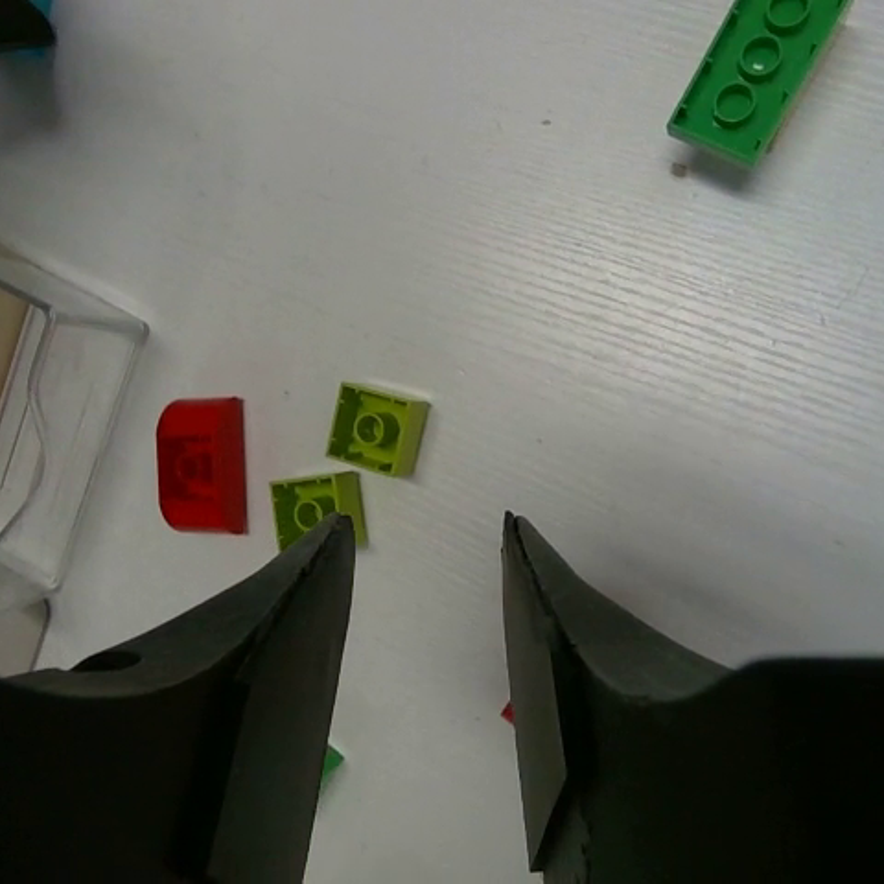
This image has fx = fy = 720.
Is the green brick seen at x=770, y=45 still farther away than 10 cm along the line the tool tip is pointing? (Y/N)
Y.

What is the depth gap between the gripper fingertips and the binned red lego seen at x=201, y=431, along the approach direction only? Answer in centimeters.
12.4

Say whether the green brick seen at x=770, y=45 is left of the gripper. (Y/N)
N.

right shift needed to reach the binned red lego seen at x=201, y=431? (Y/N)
N.

